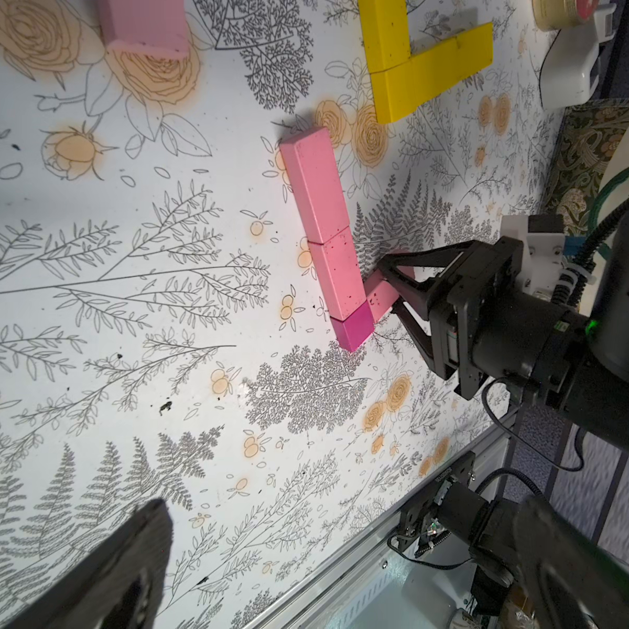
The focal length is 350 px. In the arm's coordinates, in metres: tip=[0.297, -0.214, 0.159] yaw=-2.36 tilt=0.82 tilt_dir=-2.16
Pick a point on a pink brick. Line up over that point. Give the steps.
Pink brick: pixel (335, 260)
Going straight down, the gripper lands at: (148, 355)
Error right in the picture ≈ 0.120 m
Error up in the picture ≈ 0.033 m
Picture right, in the arm's axes = (cos(yaw), sin(yaw)) = (cos(-2.36), sin(-2.36)) = (-0.710, -0.704)
Picture up, in the arm's axes = (-sin(yaw), cos(yaw)) = (0.704, -0.710)
Move = error right × picture right + error up × picture up = 0.120 × (-0.710, -0.704) + 0.033 × (0.704, -0.710) = (-0.062, -0.108) m
Target = tip + move = (0.297, -0.214) + (-0.062, -0.108) = (0.235, -0.322) m
Length of the move = √((-0.062)² + (-0.108)²) = 0.125 m
Lined up before the move (within 0.02 m)? 0.125 ≥ 0.02, so no
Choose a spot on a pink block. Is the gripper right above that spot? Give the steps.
Pink block: pixel (307, 153)
Going straight down, the gripper lands at: (148, 355)
Error right in the picture ≈ 0.095 m
Error up in the picture ≈ 0.096 m
Picture right, in the arm's axes = (cos(yaw), sin(yaw)) = (cos(-2.36), sin(-2.36)) = (-0.710, -0.704)
Picture up, in the arm's axes = (-sin(yaw), cos(yaw)) = (0.704, -0.710)
Move = error right × picture right + error up × picture up = 0.095 × (-0.710, -0.704) + 0.096 × (0.704, -0.710) = (0.000, -0.135) m
Target = tip + move = (0.297, -0.214) + (0.000, -0.135) = (0.297, -0.349) m
Length of the move = √(0.000² + (-0.135)²) = 0.135 m
Lined up (within 0.02 m)? 0.135 ≥ 0.02, so no
